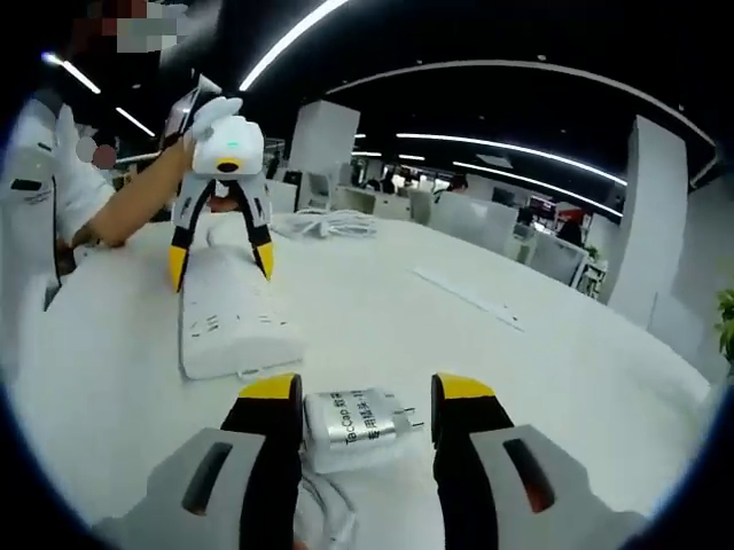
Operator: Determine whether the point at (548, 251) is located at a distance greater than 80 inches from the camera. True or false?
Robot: false
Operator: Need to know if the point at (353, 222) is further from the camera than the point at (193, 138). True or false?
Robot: true
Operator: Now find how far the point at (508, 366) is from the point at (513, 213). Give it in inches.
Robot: 37.9 inches
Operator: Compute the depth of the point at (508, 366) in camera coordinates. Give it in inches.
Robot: 8.0 inches
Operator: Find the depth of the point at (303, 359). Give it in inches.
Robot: 6.9 inches
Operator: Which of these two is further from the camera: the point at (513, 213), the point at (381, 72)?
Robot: the point at (381, 72)
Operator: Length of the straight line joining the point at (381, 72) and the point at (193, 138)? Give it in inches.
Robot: 157.9 inches
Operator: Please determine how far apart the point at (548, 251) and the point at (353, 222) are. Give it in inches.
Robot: 62.3 inches
